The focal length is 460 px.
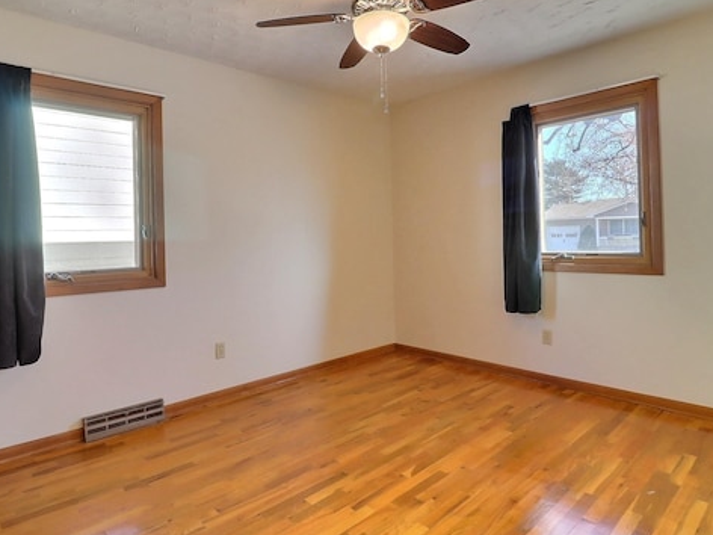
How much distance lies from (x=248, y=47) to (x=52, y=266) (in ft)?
6.07

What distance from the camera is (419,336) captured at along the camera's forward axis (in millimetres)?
4544

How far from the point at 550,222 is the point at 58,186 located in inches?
135

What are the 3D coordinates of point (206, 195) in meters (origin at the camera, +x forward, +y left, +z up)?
(3.28, 1.09, 0.52)

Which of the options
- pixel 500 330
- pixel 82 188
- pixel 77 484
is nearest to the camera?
pixel 77 484

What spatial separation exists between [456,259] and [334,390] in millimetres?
1605

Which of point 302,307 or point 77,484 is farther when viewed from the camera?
point 302,307

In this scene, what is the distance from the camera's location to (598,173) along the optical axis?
3337mm

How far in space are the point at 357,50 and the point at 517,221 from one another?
6.21 ft

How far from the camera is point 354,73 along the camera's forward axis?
357cm

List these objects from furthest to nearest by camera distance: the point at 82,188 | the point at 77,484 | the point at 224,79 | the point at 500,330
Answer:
the point at 500,330 → the point at 224,79 → the point at 82,188 → the point at 77,484

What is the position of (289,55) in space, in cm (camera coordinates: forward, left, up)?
(314, 47, 149)

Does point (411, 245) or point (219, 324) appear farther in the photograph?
point (411, 245)

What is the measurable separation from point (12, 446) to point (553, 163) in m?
3.99

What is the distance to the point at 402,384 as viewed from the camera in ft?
12.1

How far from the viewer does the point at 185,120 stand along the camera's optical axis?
3146 mm

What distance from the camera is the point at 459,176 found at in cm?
409

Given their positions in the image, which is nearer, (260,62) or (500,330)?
(260,62)

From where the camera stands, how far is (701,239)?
289 centimetres

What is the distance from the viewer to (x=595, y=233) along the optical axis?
339 cm

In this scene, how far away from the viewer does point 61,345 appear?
2.68 m

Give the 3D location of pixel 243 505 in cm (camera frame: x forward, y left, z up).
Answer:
(209, 50, -106)

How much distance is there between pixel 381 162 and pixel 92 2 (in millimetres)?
2792
